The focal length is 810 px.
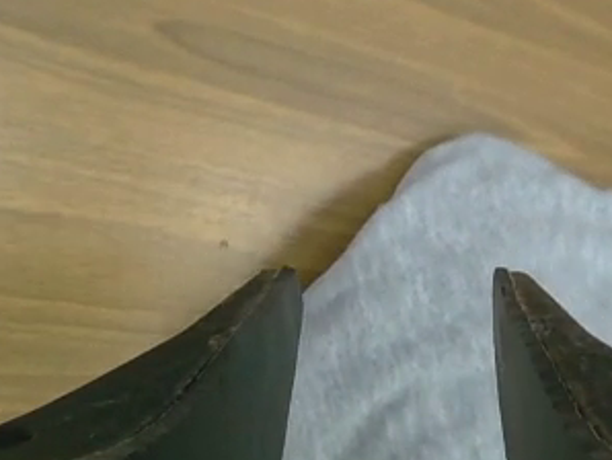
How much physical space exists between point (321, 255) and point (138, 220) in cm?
6.5

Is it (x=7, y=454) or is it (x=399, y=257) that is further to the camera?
(x=399, y=257)

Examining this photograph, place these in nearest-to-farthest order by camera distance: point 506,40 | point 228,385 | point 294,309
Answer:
point 228,385 → point 294,309 → point 506,40

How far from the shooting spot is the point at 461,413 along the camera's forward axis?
0.25 metres

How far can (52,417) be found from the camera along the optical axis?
8.6cm

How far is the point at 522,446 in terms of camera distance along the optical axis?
0.377ft

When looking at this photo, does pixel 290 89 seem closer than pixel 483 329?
No

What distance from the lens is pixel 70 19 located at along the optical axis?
26.5 centimetres

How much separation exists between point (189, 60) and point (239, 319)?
17.8 centimetres

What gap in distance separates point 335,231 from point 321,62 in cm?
6.2

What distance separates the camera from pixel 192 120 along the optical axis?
0.914ft

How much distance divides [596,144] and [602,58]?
0.04 metres

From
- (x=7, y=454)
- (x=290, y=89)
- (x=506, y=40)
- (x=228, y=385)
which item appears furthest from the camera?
(x=506, y=40)

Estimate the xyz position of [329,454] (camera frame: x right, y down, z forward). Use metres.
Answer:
(0.008, 0.069, 0.252)

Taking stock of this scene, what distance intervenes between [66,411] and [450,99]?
251 millimetres

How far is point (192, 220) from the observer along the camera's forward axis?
0.28m

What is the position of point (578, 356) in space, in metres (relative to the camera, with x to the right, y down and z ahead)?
(0.033, 0.016, 0.095)

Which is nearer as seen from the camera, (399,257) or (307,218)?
(399,257)

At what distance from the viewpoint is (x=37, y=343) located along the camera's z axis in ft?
0.86

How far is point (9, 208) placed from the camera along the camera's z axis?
0.852ft

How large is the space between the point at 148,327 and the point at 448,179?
11.3 cm

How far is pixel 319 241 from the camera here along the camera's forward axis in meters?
0.30

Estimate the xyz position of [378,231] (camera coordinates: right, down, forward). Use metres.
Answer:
(0.025, 0.000, 0.266)
